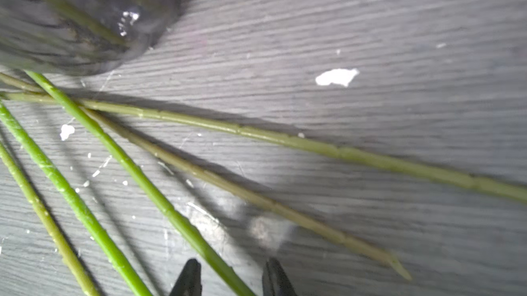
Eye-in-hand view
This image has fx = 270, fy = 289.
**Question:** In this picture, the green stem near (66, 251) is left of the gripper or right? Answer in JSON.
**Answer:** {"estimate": "left"}

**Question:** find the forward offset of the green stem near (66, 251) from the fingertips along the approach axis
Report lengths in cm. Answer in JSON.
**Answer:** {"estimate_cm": 3.9}

